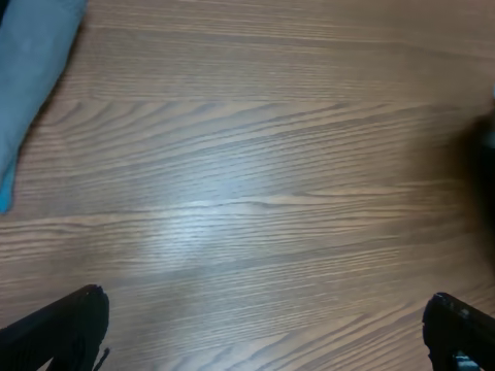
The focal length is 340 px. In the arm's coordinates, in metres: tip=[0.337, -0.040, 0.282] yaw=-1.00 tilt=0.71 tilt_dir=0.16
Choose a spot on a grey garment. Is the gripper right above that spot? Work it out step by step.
Grey garment: pixel (23, 65)
Spot straight below the gripper: (179, 262)
Offset right in the image ≈ -0.149 m
Offset up in the image ≈ 0.170 m
Image right, in the arm's axes = (cos(yaw), sin(yaw)) = (cos(-1.00), sin(-1.00)) = (0.540, -0.841)
Image up, in the arm's axes = (-sin(yaw), cos(yaw)) = (0.841, 0.540)
Move = offset right * image right + offset up * image up = -0.149 * (0.540, -0.841) + 0.170 * (0.841, 0.540) = (0.063, 0.217) m
Goal = tip + move = (0.337, -0.040) + (0.063, 0.217) = (0.400, 0.177) m
Distance to move = sqrt(0.063^2 + 0.217^2) = 0.226 m
Lined up (within 0.02 m)? 0.226 >= 0.02, so no
